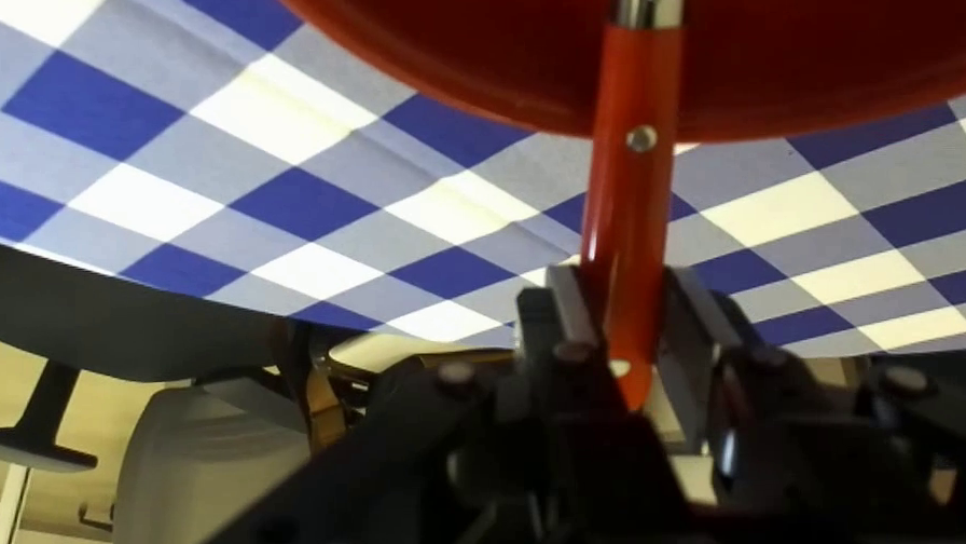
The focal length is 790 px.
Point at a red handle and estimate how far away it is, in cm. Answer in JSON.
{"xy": [634, 175], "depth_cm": 14.9}
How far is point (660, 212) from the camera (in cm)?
15.3
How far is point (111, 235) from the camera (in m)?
0.325
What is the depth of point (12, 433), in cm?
134.0
